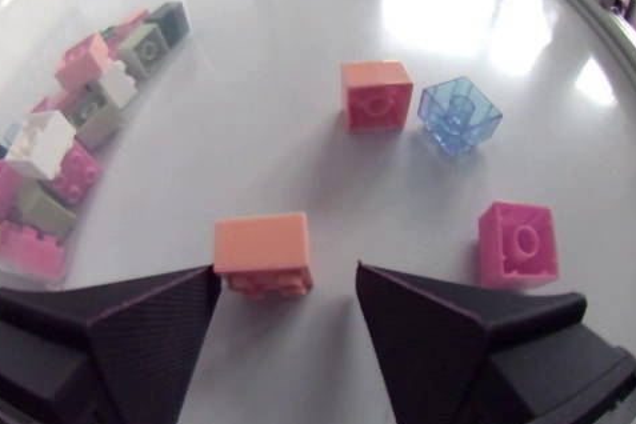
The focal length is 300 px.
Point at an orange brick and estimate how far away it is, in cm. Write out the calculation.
Location: (262, 252)
Opposite edges: (214, 261), (309, 253)
Size in pixels = sqrt((309 - 214)^2 + (261 - 253)^2) = 95 px
Real size: about 3.0 cm
Depth = focal length * real size / size in pixels = 300 * 3.0 / 95 = 9.5 cm
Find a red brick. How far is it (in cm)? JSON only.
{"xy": [376, 99], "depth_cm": 13.3}
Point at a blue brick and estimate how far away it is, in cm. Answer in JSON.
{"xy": [459, 112], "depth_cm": 12.4}
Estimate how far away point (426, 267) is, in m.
0.114
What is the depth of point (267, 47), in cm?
20.1
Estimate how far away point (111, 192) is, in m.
0.157
